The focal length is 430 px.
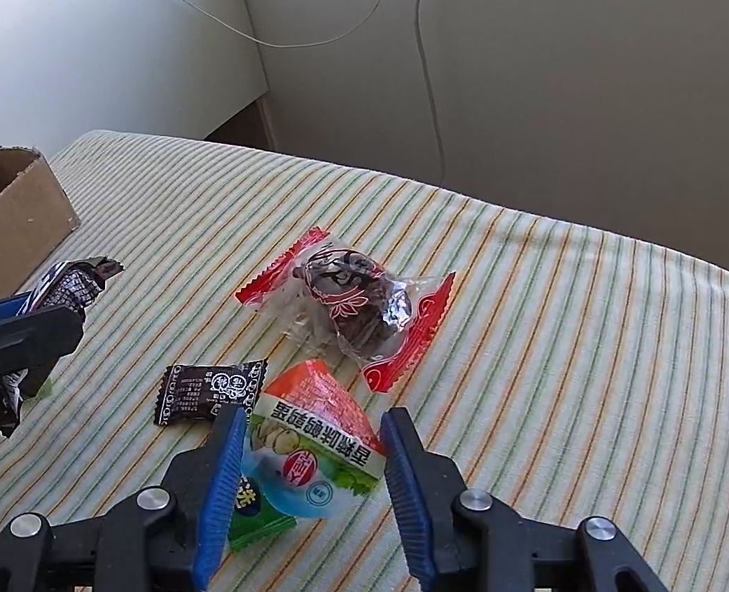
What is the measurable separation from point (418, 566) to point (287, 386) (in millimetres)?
63

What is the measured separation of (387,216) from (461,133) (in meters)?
0.39

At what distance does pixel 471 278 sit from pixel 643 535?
132mm

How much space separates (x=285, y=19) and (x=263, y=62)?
103 mm

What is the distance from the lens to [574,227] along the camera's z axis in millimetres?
206

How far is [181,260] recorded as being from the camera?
8.67 inches

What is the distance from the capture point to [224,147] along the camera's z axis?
11.78 inches

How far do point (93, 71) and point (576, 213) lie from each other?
2.120 ft

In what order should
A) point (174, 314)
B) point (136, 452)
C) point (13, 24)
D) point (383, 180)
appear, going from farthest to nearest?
point (13, 24) > point (383, 180) > point (174, 314) > point (136, 452)

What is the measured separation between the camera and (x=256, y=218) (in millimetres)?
234

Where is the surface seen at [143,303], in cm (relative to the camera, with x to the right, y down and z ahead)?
(-11.4, 0.3, 20.3)

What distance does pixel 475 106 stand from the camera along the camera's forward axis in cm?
51.1

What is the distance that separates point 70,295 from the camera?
0.433 ft

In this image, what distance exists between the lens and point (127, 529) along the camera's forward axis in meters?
0.06

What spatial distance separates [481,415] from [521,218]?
11.1 centimetres

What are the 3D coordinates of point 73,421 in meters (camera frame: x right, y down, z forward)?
(-0.134, 0.058, 0.160)

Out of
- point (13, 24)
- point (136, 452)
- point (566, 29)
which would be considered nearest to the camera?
point (136, 452)

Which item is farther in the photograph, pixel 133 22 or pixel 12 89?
pixel 133 22

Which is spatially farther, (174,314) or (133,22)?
(133,22)

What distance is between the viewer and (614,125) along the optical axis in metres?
0.43

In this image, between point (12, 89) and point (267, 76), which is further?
point (267, 76)

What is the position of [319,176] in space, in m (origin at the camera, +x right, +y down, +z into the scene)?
(-0.026, -0.073, 0.253)

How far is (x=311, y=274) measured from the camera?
0.17 m
